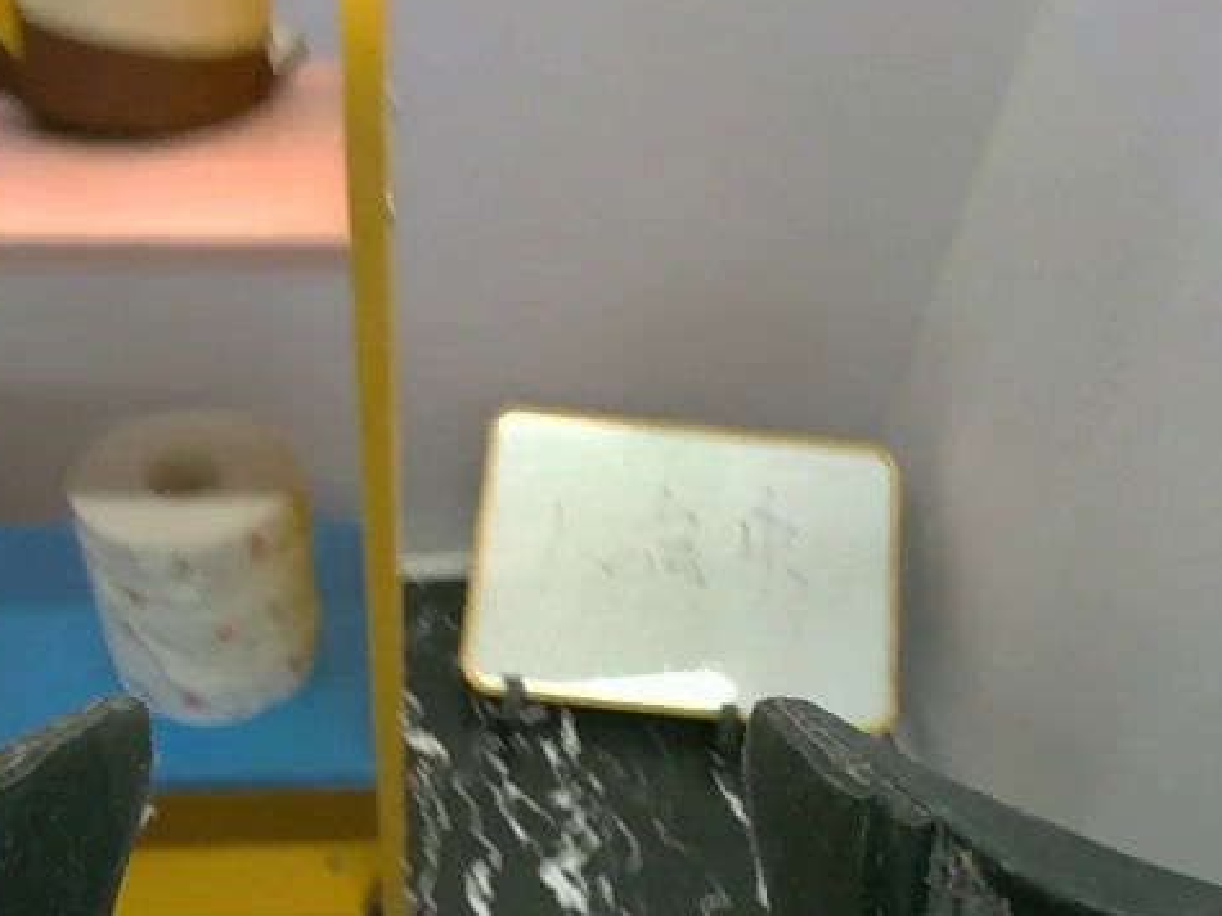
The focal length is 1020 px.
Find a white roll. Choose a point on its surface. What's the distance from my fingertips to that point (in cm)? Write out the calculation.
Where the fingertips would meet: at (445, 713), depth ≈ 14.9 cm
White roll: at (186, 500), depth ≈ 45.6 cm
Ahead = object depth - fingertip depth = 45.6 - 14.9 = 30.7 cm
Right of the fingertips ≈ -13.4 cm
Down from the fingertips ≈ -6.1 cm
Total distance = sqrt(ahead^2 + right^2 + down^2) = sqrt(30.7^2 + (-13.4)^2 + (-6.1)^2) = 34.0 cm
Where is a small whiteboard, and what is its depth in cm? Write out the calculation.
Position in the image: (667, 569)
Edges: (477, 549), (896, 590)
Apparent size = sqrt((896 - 477)^2 + (590 - 549)^2) = 421 px
Actual size ≈ 29.7 cm
Distance = focal length * actual size / apparent size = 1020 * 29.7 / 421 = 72.0 cm
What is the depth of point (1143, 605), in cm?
52.0
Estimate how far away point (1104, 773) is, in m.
0.547
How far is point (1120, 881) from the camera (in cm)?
7.8
